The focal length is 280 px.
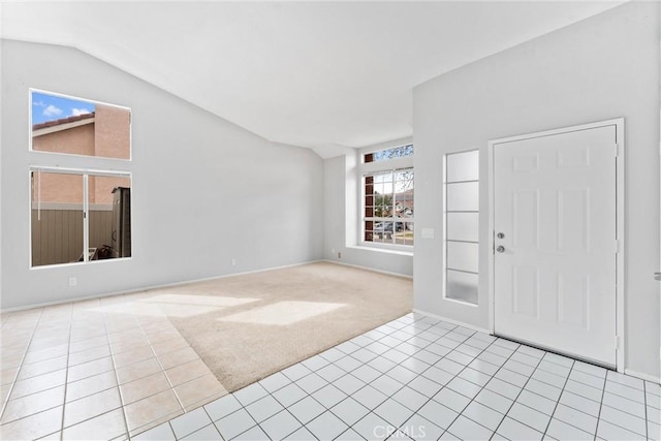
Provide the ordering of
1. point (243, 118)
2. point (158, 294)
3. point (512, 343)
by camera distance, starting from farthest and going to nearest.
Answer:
point (243, 118) > point (158, 294) > point (512, 343)

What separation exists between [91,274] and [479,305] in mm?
5435

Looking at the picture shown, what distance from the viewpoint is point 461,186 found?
337 cm

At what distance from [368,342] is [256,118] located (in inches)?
173

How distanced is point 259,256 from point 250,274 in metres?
0.45

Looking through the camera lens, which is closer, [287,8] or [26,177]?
[287,8]

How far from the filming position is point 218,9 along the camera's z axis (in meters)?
2.86

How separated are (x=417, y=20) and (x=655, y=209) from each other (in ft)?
8.15

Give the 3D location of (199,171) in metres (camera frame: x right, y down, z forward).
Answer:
(-2.48, -0.92, 5.38)

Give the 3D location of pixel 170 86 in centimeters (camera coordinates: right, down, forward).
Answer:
(-264, -222, 470)

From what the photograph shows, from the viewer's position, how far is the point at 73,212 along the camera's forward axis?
431 cm

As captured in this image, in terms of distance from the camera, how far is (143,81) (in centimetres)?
474

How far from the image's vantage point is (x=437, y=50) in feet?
9.77

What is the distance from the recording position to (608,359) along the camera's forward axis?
238 centimetres

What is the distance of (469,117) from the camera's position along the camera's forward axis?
10.5 ft

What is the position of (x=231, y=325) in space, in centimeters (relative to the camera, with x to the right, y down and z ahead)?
(-117, 125, 336)

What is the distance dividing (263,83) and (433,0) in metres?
2.53

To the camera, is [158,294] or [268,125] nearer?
[158,294]

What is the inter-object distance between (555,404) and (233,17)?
14.2 ft

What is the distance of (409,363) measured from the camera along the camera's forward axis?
249 centimetres

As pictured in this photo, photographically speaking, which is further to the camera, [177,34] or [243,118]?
[243,118]

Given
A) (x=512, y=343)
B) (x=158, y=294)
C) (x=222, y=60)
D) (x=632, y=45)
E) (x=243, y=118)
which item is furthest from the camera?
(x=243, y=118)

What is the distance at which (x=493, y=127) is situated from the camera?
9.88 feet
